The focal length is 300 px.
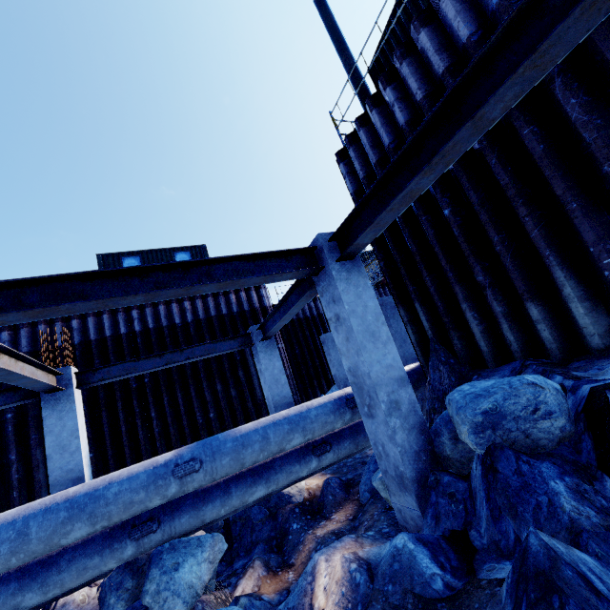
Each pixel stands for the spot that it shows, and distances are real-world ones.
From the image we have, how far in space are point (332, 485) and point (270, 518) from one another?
1.54 metres

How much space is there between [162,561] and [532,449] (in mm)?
5496

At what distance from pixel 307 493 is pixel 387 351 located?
456 centimetres

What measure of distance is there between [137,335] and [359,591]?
11812 millimetres

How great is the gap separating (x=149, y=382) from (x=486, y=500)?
11.7m

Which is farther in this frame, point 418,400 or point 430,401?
point 418,400

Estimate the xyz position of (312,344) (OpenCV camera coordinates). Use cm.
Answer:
(45, 250, 1930)

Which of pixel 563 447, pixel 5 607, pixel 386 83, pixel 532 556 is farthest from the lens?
pixel 386 83

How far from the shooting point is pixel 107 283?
3.65 m

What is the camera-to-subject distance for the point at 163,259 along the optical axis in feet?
61.2

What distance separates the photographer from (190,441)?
11500mm

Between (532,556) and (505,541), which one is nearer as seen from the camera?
(532,556)

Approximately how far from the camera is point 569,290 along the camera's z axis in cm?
405

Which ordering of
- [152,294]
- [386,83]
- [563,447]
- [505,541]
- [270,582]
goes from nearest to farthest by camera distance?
[505,541] < [563,447] < [152,294] < [270,582] < [386,83]

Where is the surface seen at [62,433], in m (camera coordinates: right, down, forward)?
(-5.30, 2.80, 6.66)

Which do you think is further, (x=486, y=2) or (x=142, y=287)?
(x=486, y=2)

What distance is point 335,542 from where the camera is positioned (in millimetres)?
4152

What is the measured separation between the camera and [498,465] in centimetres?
296

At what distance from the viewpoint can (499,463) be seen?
2.96 m

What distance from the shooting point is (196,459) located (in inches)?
190

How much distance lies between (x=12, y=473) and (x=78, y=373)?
18.2ft

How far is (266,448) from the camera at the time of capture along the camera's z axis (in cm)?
527

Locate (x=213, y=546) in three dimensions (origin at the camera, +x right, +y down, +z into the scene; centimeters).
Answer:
(-160, 425, 536)
